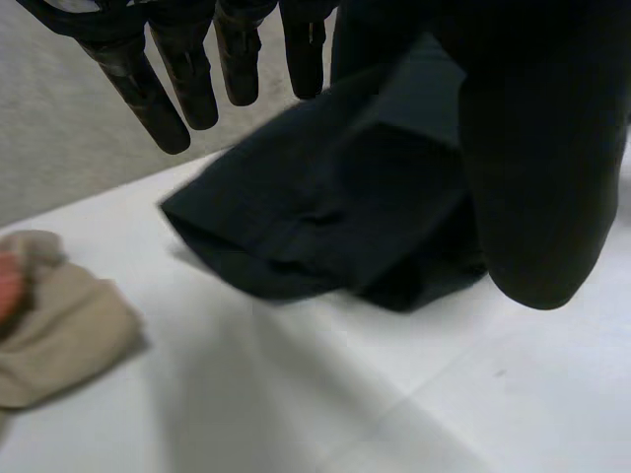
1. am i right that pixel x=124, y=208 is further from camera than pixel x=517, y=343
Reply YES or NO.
YES.
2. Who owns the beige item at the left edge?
Can't tell from the photo.
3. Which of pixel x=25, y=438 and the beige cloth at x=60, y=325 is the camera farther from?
The beige cloth at x=60, y=325.
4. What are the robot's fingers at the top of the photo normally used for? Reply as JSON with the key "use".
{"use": "gripping and holding objects"}
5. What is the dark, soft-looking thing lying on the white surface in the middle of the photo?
It is a piece of black fabric.
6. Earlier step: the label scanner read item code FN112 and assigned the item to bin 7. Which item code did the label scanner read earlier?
FN112
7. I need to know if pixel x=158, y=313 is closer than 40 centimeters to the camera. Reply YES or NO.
YES.
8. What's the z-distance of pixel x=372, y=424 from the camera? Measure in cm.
16.9 centimeters.
